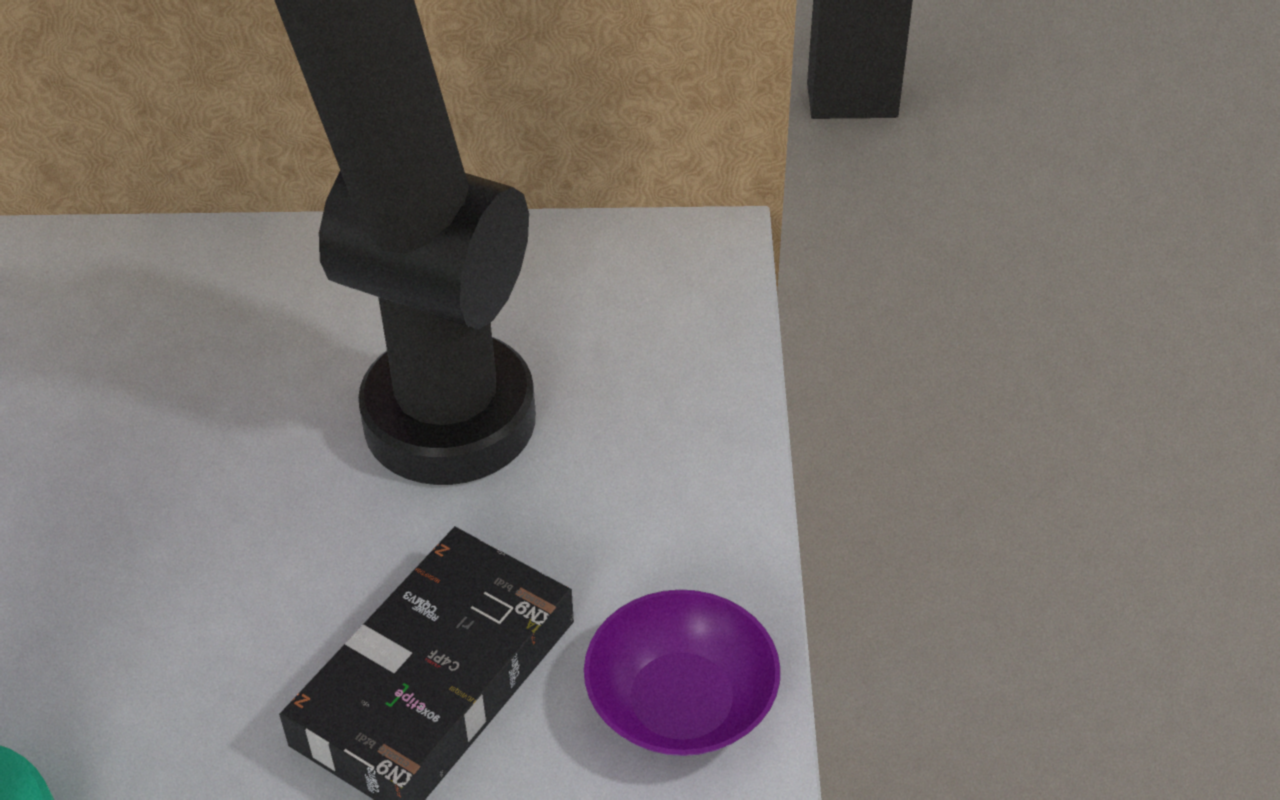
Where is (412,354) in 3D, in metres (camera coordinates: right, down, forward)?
(-0.138, -0.028, 1.065)

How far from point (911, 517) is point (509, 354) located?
89.9 centimetres

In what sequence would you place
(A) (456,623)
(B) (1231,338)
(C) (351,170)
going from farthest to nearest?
1. (B) (1231,338)
2. (A) (456,623)
3. (C) (351,170)

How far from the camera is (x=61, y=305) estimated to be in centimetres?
123.6

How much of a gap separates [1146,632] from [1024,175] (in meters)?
0.740

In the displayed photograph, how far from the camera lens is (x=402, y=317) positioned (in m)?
1.044

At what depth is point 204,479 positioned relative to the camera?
1.125 meters

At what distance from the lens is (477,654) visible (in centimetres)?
99.0

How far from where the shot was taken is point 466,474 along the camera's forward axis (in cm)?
111.0

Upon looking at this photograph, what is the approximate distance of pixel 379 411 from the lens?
1.117 metres

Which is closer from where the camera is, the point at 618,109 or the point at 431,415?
the point at 431,415

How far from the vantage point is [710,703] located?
1.002 m

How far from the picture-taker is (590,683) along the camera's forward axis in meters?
0.981

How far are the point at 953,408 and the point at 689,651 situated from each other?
1093mm

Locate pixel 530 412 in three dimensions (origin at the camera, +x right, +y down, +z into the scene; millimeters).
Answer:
(-70, 8, 1128)

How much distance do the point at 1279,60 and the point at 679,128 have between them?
5.142ft

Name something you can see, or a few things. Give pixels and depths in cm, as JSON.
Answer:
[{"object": "box", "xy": [428, 669], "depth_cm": 98.3}]

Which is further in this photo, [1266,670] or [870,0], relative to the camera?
[870,0]
